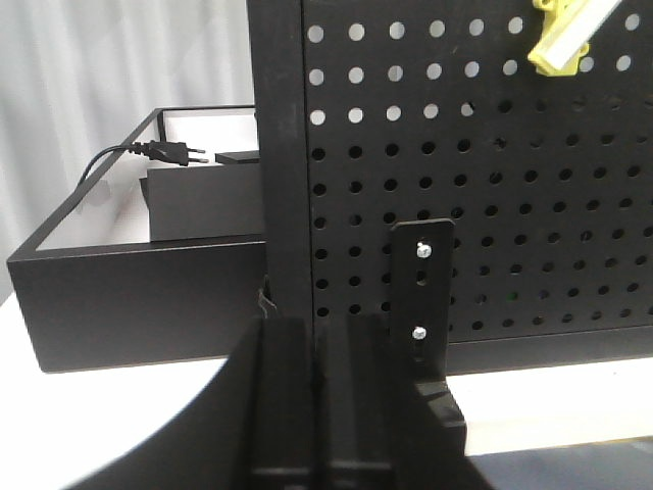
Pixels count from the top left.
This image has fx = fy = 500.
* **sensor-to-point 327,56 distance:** 195 millimeters.
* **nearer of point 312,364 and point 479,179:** Point 312,364.
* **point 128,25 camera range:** 846 millimeters.
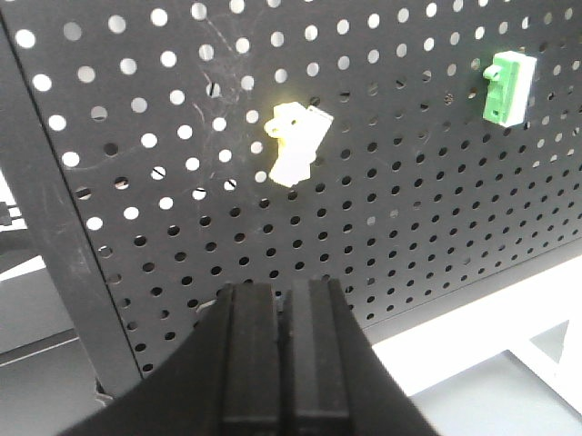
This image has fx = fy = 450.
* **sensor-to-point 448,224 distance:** 291 millimeters.
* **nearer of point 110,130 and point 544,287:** Point 110,130.
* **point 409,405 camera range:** 69 millimeters.
